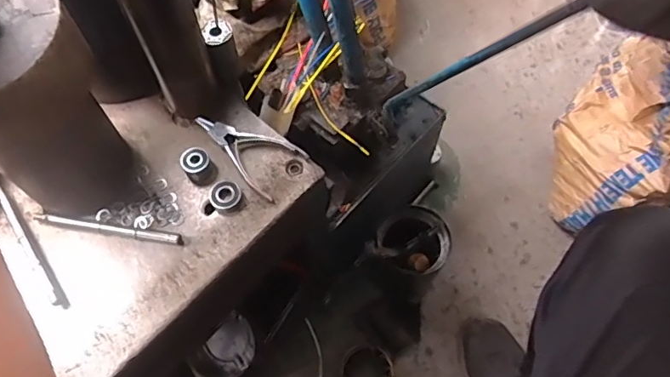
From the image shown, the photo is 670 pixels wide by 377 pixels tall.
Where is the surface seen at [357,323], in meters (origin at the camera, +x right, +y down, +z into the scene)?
(0.041, 0.247, 0.935)

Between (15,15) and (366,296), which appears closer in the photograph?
(15,15)

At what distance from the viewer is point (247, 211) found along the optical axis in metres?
0.552

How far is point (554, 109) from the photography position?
1172mm

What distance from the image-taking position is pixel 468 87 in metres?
1.154

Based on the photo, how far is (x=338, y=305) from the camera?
952mm

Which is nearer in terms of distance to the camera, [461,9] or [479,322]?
[479,322]

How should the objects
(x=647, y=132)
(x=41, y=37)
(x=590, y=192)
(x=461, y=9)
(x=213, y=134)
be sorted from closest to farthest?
(x=41, y=37), (x=213, y=134), (x=647, y=132), (x=590, y=192), (x=461, y=9)

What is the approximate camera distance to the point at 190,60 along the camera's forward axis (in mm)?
547

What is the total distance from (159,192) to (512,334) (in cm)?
65.8

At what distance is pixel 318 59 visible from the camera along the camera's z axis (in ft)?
2.255

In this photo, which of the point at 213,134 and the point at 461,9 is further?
the point at 461,9

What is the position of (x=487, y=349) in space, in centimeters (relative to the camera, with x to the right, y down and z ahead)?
(25.2, 26.6, 85.6)

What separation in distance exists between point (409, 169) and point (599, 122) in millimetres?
357

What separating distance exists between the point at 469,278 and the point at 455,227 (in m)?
0.103

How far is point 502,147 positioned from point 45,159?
887mm

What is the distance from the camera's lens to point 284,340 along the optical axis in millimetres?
883

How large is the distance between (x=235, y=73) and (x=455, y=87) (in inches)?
25.93

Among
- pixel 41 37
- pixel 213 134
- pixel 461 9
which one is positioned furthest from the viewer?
pixel 461 9

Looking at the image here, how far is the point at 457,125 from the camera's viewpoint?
1.101m

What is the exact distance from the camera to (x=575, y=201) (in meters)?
0.964

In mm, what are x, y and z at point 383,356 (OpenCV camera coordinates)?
(82, 282, 864)

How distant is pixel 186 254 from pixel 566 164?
0.758m
